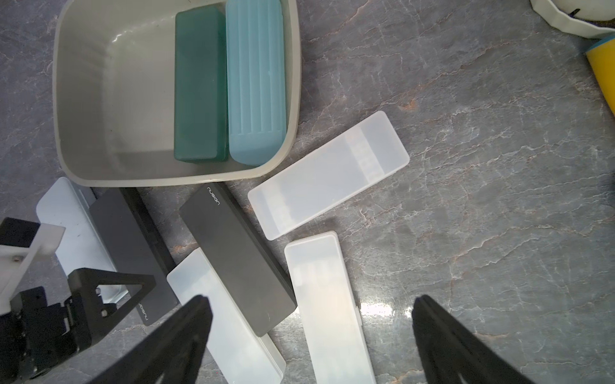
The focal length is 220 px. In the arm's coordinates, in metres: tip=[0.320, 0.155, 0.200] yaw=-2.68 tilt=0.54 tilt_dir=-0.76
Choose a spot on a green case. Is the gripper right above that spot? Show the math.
Green case: pixel (201, 103)
Where the gripper would land: (336, 239)
Offset right in the picture ~ -0.177 m
Offset up in the picture ~ 0.162 m
Picture right, in the arm's axes = (cos(yaw), sin(yaw)) = (cos(-2.68), sin(-2.68)) = (-0.895, -0.445)
Picture up, in the arm's axes = (-sin(yaw), cos(yaw)) = (0.445, -0.895)
Move = offset right * picture right + offset up * picture up = -0.177 * (-0.895, -0.445) + 0.162 * (0.445, -0.895) = (0.231, -0.066) m
Target = tip + move = (0.320, 0.155) + (0.231, -0.066) = (0.551, 0.089) m
Length of the move = sqrt(0.231**2 + (-0.066)**2) = 0.240 m
Lined up (within 0.02 m)? 0.240 >= 0.02, so no
